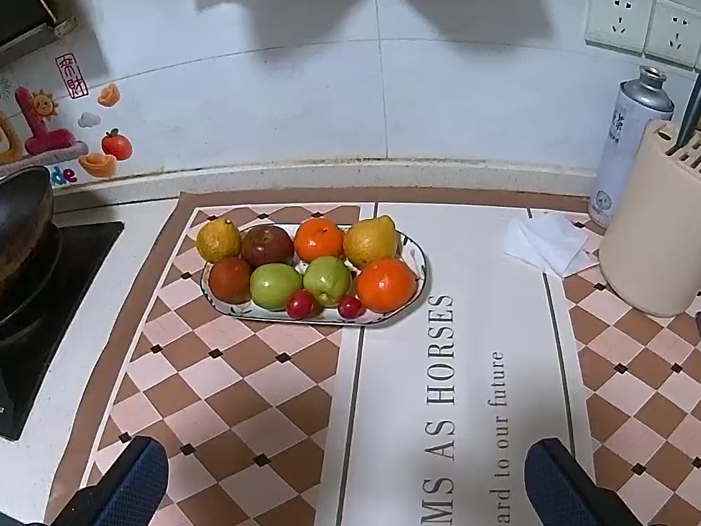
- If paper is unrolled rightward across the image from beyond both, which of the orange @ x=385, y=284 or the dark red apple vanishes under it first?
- The dark red apple.
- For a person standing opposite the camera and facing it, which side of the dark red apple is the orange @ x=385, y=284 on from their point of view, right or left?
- Left.
